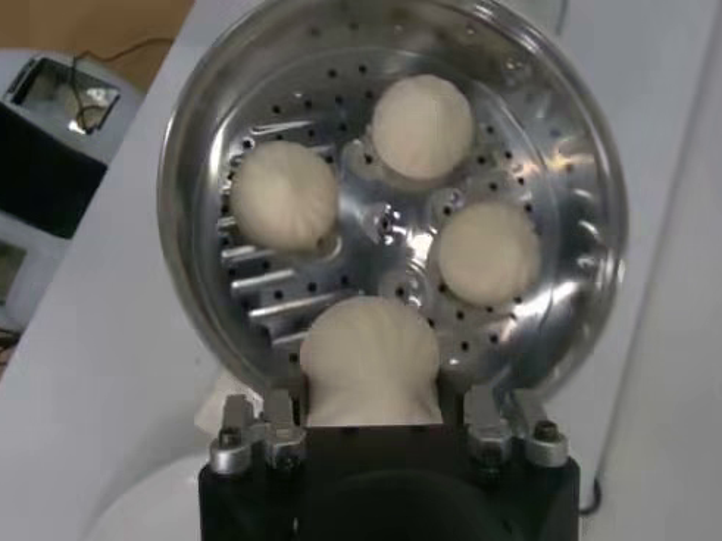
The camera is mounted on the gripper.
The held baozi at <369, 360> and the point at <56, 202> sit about 926mm from each other.
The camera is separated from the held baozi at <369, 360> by 228mm.
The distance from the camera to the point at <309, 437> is 158mm.
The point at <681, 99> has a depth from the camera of 618mm.
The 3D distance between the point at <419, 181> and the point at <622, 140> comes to 377mm.
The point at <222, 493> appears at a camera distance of 130mm.
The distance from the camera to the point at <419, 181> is 358mm.
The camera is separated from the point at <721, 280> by 480mm.
